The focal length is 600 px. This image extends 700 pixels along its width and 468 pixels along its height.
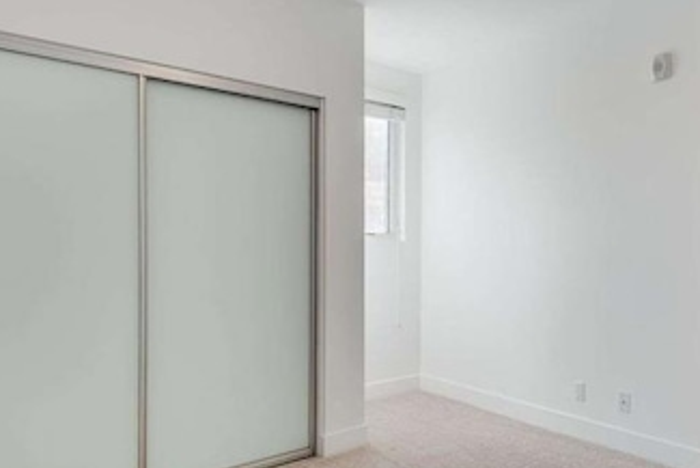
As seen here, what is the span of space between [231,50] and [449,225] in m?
2.15

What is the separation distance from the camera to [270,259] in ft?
11.2

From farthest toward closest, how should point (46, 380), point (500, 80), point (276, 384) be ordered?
point (500, 80) > point (276, 384) > point (46, 380)

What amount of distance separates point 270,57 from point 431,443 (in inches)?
94.9

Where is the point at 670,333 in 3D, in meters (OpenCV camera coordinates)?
(1.76, 0.55, 3.01)

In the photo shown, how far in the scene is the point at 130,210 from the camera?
301 centimetres

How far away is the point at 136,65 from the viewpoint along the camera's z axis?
9.87 ft

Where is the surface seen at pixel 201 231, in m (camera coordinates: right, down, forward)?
(-0.70, -0.01, 3.21)

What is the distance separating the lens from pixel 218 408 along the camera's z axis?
326 centimetres

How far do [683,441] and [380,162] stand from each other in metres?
3.01

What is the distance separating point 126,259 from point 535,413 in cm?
263

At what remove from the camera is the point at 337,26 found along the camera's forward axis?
360 centimetres

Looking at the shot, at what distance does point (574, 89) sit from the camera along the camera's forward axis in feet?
11.8

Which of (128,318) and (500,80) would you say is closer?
(128,318)

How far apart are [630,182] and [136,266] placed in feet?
8.58

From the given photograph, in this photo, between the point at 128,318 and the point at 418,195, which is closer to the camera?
the point at 128,318

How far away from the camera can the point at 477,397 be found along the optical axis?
14.4ft

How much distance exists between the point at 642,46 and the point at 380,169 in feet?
7.47

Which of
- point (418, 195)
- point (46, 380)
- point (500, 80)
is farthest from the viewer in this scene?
point (418, 195)

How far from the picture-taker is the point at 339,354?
11.8ft

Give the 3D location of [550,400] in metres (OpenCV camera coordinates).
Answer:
(1.33, 1.10, 3.77)

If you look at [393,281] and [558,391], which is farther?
[393,281]

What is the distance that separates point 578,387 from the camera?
3.56 meters
